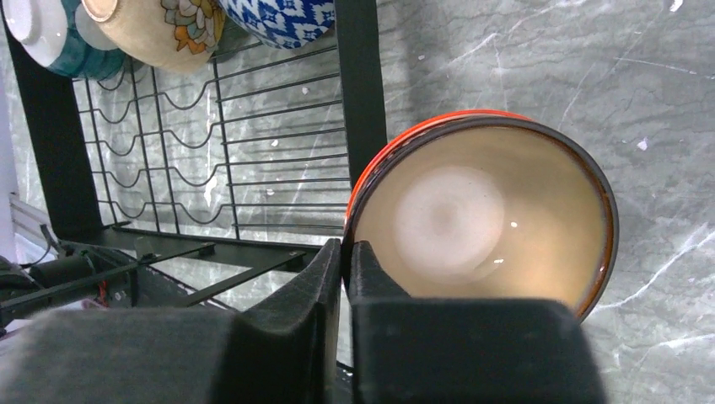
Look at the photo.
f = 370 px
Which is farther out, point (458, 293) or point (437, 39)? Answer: point (437, 39)
